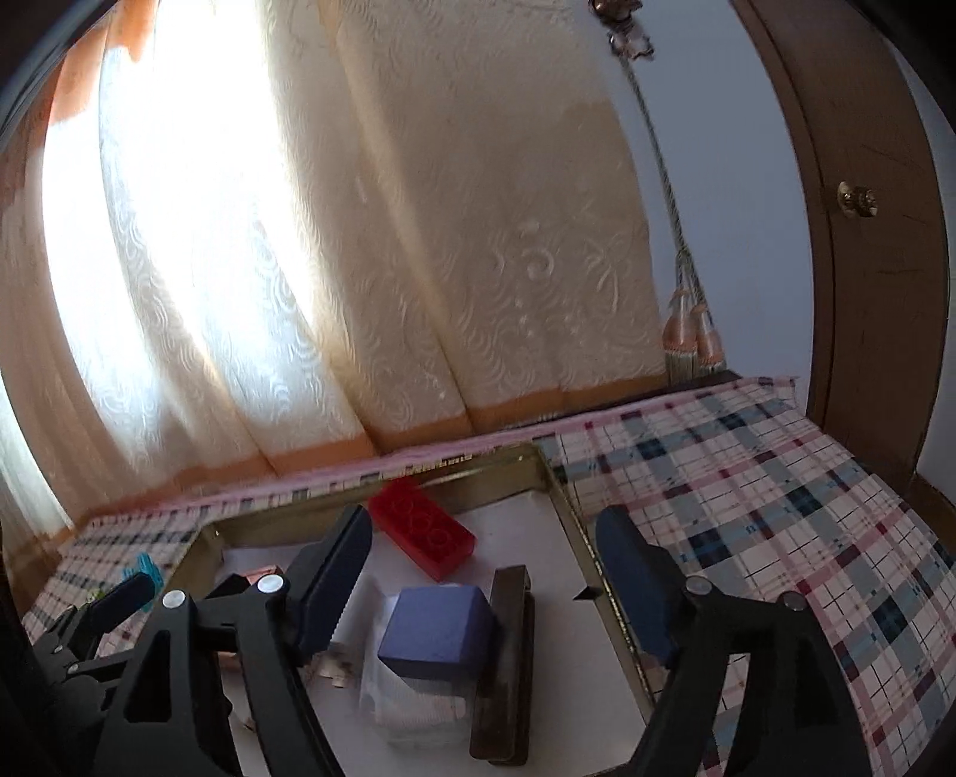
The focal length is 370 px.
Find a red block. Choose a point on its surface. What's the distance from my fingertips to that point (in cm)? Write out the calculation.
Where the fingertips would meet: at (485, 513), depth ≈ 12.9 cm
Red block: at (420, 532), depth ≈ 20.2 cm
Forward = object depth − fingertip depth = 20.2 − 12.9 = 7.3 cm
Right of the fingertips ≈ -3.6 cm
Down from the fingertips ≈ 3.2 cm
Straight-line distance = √(forward² + right² + down²) = √(7.3² + (-3.6)² + 3.2²) = 8.7 cm
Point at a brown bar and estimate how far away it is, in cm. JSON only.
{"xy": [508, 651], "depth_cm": 12.6}
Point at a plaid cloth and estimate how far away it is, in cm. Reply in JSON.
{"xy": [776, 507], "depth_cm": 17.4}
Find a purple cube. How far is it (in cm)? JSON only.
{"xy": [439, 627], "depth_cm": 12.6}
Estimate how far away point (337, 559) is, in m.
0.083
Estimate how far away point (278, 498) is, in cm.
34.4
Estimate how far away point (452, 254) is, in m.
0.278
